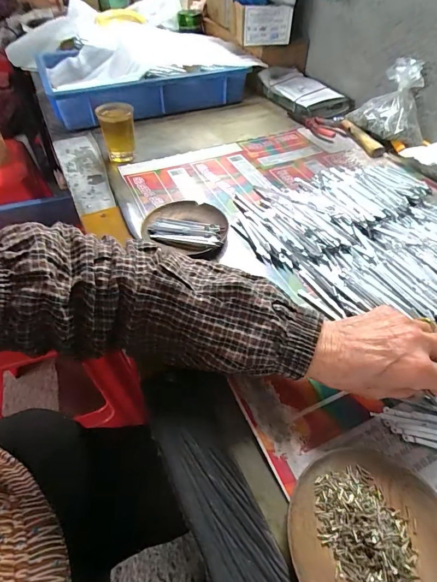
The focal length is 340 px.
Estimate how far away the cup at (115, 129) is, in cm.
60.4
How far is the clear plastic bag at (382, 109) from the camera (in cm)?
61.1
